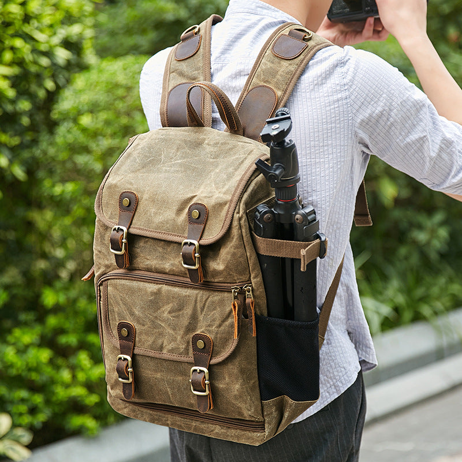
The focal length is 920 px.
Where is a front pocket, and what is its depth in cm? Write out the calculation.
Position in the image: (173, 338)
Edges: (97, 284), (260, 401)
Size in the image = sqrt((260 - 97)^2 + (401 - 284)^2) = 201 px
Actual size ≈ 28.6 cm
Depth = focal length * actual size / size in the image = 920 * 28.6 / 201 = 130.9 cm
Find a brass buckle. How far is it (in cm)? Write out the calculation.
Position in the image: (123, 239)
Edges: (118, 254), (120, 226)
Size in the image = sqrt((120 - 118)^2 + (254 - 226)^2) = 28 px
Actual size ≈ 4.2 cm
Depth = focal length * actual size / size in the image = 920 * 4.2 / 28 = 138.0 cm
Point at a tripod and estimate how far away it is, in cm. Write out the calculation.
Position in the image: (285, 227)
Edges: (278, 111), (292, 319)
Size in the image = sqrt((292 - 278)^2 + (319 - 111)^2) = 208 px
Actual size ≈ 28.1 cm
Depth = focal length * actual size / size in the image = 920 * 28.1 / 208 = 124.3 cm
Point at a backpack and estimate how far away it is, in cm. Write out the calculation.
Position in the image: (204, 258)
Edges: (198, 431), (213, 15)
Size in the image = sqrt((213 - 198)^2 + (431 - 15)^2) = 416 px
Actual size ≈ 58.8 cm
Depth = focal length * actual size / size in the image = 920 * 58.8 / 416 = 130.0 cm
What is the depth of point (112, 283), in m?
1.350
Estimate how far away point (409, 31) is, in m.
1.399
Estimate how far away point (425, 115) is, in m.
1.270
